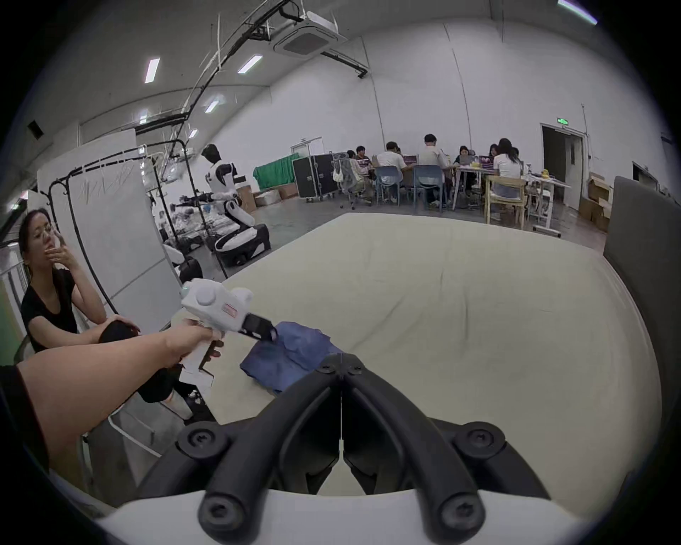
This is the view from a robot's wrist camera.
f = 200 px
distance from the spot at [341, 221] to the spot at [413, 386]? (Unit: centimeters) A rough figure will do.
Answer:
Just about 124 centimeters.
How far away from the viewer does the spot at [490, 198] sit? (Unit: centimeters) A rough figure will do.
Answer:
Around 208 centimeters.
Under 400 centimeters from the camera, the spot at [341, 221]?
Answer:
Yes
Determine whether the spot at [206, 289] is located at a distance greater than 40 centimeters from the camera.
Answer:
No
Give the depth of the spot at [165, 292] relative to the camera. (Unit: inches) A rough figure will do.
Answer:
Roughly 52 inches from the viewpoint.
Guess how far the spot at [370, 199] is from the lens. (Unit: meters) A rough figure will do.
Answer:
Its depth is about 4.13 meters.
